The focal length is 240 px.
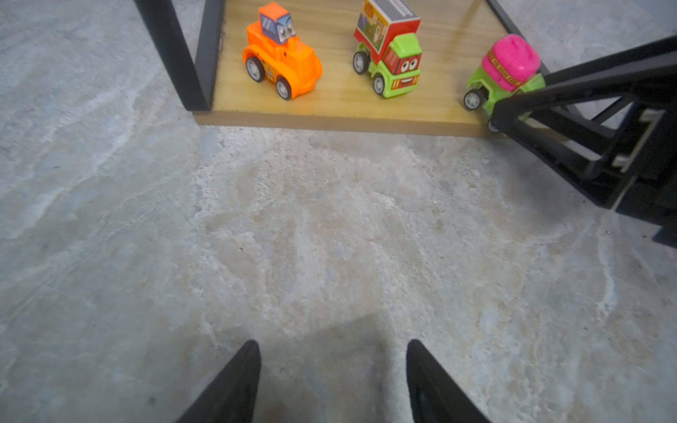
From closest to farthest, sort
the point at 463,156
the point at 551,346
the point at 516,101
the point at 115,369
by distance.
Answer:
the point at 115,369 < the point at 551,346 < the point at 516,101 < the point at 463,156

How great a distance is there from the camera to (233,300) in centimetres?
10.8

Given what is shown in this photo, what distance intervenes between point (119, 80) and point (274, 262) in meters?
0.150

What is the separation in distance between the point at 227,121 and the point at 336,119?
6.8 centimetres

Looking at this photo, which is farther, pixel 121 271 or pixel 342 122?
pixel 342 122

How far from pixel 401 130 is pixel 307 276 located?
0.116 metres

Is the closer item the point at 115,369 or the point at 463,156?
the point at 115,369

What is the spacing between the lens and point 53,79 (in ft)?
0.466

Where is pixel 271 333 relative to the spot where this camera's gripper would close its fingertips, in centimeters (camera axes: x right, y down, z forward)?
(-2.6, -0.3, 1.1)

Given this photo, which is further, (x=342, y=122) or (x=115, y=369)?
(x=342, y=122)

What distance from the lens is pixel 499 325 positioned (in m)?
0.123

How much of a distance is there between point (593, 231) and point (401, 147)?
0.462ft

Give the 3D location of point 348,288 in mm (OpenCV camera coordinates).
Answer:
(7, 34, 119)

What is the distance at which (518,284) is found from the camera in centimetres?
13.5

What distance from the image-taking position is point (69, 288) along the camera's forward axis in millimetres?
100

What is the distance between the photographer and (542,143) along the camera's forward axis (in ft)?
0.477

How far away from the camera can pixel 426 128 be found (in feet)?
0.559

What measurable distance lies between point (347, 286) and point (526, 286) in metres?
0.105

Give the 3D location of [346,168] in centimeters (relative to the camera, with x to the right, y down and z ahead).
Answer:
(0.8, -2.8, 15.0)

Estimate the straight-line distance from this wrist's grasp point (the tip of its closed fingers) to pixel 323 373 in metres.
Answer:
0.015

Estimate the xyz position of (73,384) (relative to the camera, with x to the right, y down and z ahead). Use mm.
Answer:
(-96, 58, 88)

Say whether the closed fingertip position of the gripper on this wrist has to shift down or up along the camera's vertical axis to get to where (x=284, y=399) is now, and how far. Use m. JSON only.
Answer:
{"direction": "down", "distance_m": 0.018}

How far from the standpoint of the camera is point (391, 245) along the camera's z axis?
13.2 cm

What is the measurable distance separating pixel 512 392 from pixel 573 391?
3.4cm

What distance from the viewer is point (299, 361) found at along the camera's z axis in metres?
0.102

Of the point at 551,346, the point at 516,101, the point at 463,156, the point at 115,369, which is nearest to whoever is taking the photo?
the point at 115,369

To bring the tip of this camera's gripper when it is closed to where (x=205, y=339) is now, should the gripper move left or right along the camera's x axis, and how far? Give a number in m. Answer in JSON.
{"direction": "left", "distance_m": 0.053}
